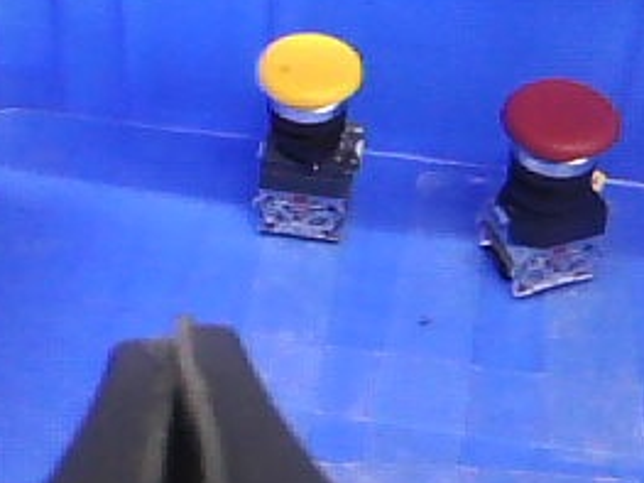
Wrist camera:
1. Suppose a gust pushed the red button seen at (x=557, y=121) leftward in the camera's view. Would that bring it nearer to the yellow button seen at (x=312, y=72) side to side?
yes
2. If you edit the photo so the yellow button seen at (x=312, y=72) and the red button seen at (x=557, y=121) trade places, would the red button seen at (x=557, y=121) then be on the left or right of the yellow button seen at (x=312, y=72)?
left
